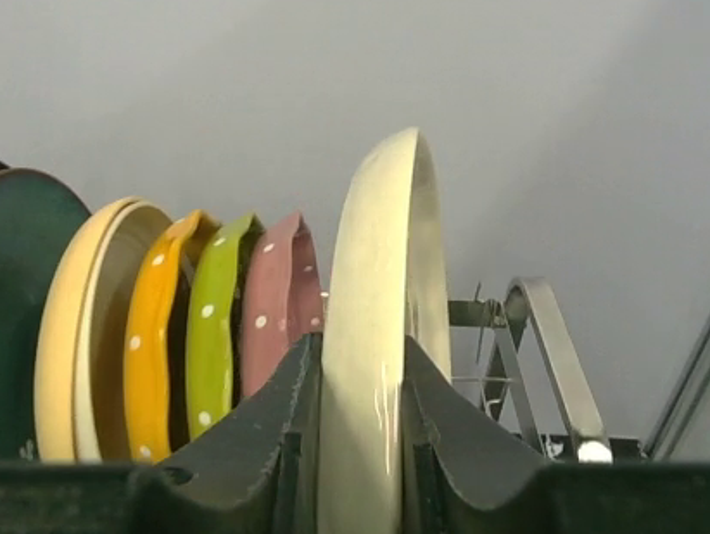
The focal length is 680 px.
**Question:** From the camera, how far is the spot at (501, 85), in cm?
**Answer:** 60.8

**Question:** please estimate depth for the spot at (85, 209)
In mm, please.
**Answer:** 459

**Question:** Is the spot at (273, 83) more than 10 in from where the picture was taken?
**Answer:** yes

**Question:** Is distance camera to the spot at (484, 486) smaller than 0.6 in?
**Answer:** no

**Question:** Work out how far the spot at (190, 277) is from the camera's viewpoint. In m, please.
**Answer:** 0.357

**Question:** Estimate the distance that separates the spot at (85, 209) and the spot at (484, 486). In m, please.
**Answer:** 0.464

